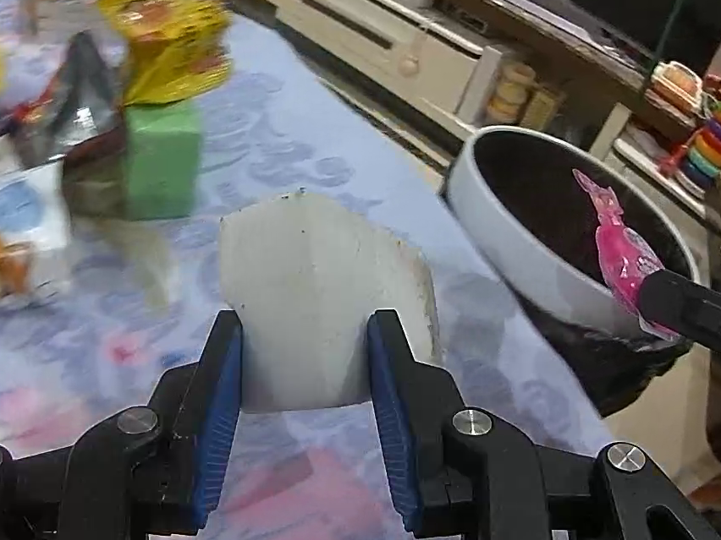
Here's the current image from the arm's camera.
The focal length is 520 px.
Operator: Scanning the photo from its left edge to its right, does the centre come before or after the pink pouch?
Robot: before
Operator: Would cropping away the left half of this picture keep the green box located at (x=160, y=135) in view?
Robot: no
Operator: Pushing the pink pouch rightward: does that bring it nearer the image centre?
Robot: no
